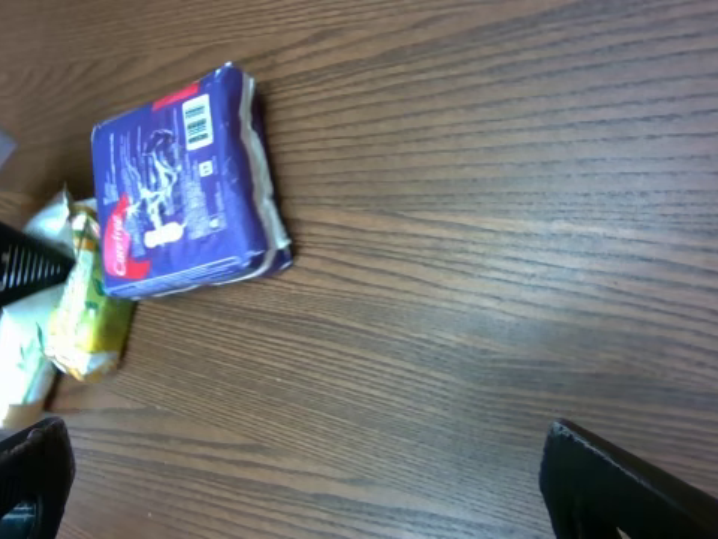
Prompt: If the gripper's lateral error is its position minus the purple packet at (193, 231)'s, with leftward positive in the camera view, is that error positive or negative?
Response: Negative.

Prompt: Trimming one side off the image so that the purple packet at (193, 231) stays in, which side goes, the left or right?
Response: Right.

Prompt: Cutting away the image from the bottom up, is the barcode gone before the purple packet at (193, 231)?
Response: No.

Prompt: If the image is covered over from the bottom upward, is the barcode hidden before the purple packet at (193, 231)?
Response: No.

